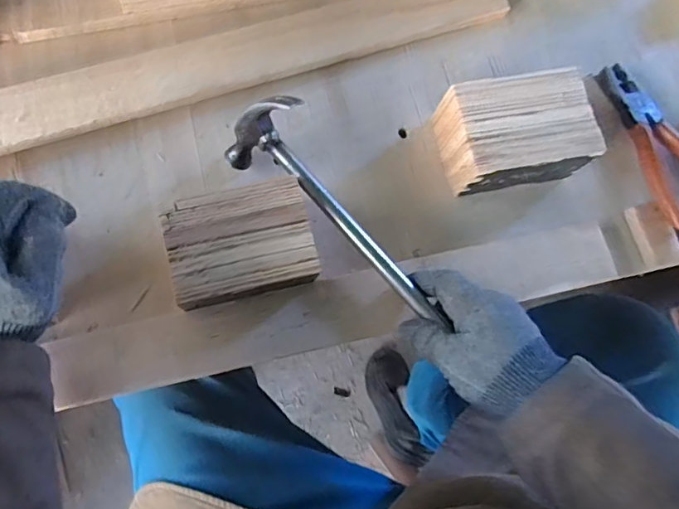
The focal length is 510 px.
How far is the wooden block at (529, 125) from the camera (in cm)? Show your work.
Edges: (436, 145), (596, 117)
True size ≈ 15.1 cm
Size in the image = √((596 - 436)² + (145 - 117)²) = 162 px
Depth = focal length · true size / size in the image = 510 · 15.1 / 162 = 47.5 cm
